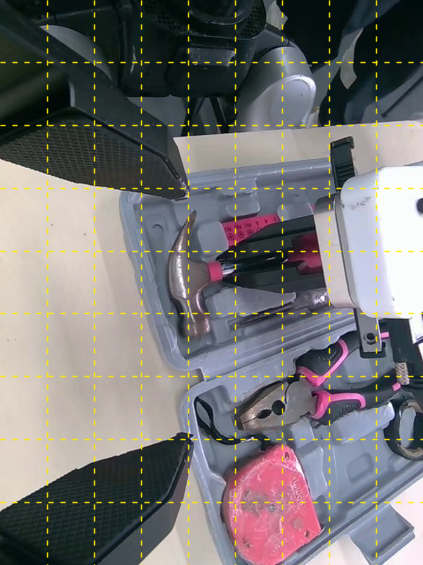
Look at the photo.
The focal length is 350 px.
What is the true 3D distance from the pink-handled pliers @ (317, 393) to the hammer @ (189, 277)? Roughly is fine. 0.12 metres.
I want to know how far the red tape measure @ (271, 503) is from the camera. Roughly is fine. 0.20 metres.
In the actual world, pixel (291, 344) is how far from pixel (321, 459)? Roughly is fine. 0.08 metres.
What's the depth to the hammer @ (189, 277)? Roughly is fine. 0.21 metres.
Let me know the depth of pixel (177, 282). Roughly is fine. 0.21 metres.
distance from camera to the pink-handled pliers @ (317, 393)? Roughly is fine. 0.23 metres.
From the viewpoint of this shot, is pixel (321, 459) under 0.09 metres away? No.
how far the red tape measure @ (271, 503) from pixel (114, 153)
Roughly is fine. 0.21 metres.
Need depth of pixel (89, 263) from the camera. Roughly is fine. 0.22 metres.
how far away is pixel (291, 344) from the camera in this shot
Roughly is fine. 0.23 metres.
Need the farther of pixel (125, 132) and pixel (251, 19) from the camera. Pixel (251, 19).
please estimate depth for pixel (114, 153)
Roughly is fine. 0.07 metres.
